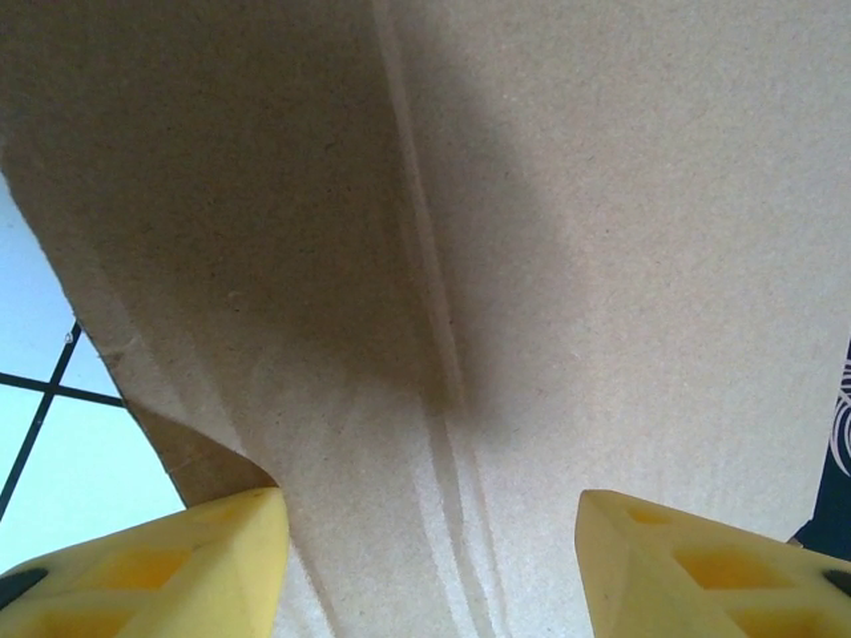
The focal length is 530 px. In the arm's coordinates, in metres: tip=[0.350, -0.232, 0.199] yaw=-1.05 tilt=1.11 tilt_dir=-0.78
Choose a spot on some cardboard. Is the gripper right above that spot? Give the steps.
Cardboard: at (466, 265)
Where the gripper would land: (356, 491)
Error right in the image ~ 0.016 m
Error up in the image ~ 0.043 m
Image right, in the arm's axes = (cos(yaw), sin(yaw)) = (cos(-1.05), sin(-1.05)) = (0.498, -0.867)
Image up, in the arm's axes = (-sin(yaw), cos(yaw)) = (0.867, 0.498)
Move = error right * image right + error up * image up = 0.016 * (0.498, -0.867) + 0.043 * (0.867, 0.498) = (0.045, 0.008) m
Target = tip + move = (0.350, -0.232) + (0.045, 0.008) = (0.395, -0.224) m
Distance to move = sqrt(0.045**2 + 0.008**2) = 0.046 m
Lined up (within 0.02 m)? 0.046 >= 0.02, so no
